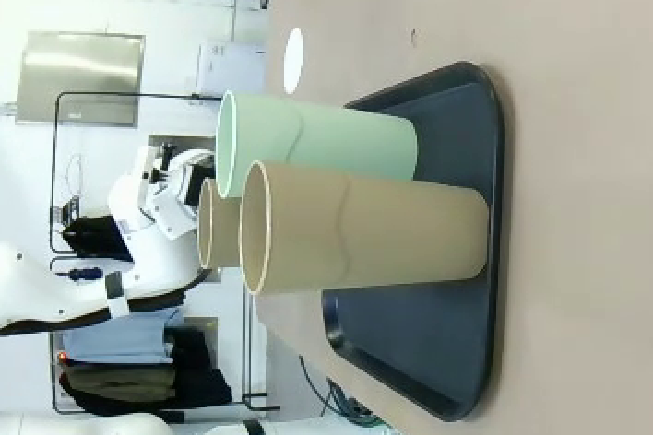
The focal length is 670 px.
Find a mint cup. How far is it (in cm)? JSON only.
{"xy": [259, 129], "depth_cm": 48.3}
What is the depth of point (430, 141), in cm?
52.9
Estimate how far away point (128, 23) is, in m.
3.85
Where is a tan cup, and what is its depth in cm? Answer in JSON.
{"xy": [320, 227], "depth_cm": 39.1}
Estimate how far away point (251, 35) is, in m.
4.09
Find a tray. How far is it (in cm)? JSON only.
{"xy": [423, 338], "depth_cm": 54.4}
